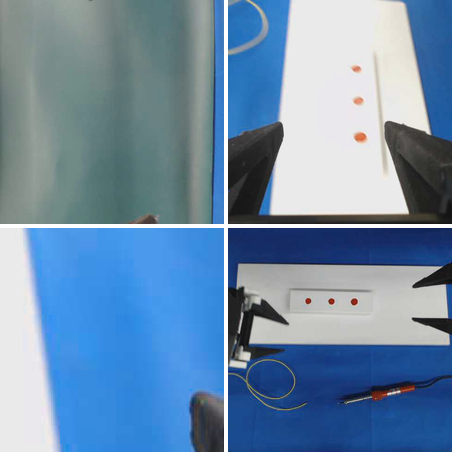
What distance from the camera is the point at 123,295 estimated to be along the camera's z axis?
14.83 inches

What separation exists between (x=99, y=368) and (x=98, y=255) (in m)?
0.065

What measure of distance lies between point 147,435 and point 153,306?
0.228ft

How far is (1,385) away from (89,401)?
4.3 cm

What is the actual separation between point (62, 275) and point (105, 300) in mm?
26

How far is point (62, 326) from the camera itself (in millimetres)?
368

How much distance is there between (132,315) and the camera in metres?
0.371

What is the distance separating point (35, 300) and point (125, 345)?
0.052 meters

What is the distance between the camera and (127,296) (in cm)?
37.6

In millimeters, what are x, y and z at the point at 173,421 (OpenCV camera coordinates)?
(29, 38, 343)

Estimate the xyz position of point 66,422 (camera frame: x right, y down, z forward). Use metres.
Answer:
(-0.021, 0.039, 0.343)

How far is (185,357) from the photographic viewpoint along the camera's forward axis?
359 mm

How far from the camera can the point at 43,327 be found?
1.202 feet

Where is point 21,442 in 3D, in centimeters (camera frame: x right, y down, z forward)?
(-4.2, 4.7, 33.6)

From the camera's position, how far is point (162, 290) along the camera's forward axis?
377mm

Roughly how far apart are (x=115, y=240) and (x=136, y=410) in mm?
98

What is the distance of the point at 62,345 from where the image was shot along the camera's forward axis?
1.191 ft

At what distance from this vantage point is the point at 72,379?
1.161 ft
